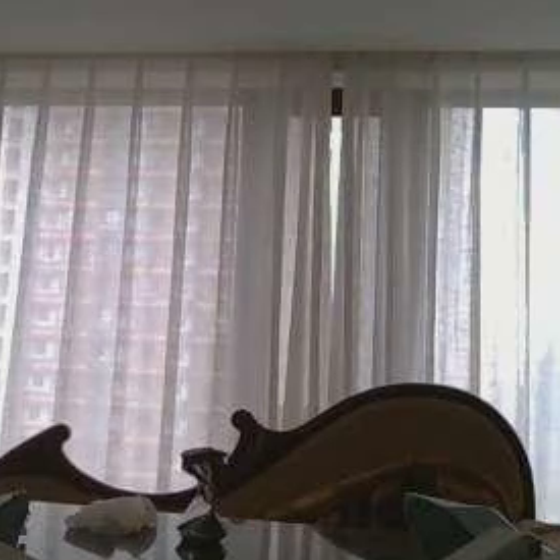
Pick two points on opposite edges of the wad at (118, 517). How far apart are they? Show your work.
Real size ≈ 10.1 cm
Edge pixels: (67, 522), (155, 514)
Size in the image = √((155 − 67)² + (522 − 514)²) = 88 px
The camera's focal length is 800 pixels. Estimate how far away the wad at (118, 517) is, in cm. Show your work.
Distance = focal length × real size ÷ size in the image = 800 × 10.1 ÷ 88 = 91.8 cm
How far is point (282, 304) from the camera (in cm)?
292.0
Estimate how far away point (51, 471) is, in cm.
236.4
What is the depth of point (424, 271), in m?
2.875
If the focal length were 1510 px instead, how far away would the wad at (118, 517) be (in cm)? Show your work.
Distance = focal length × real size ÷ size in the image = 1510 × 10.1 ÷ 88 = 173.3 cm
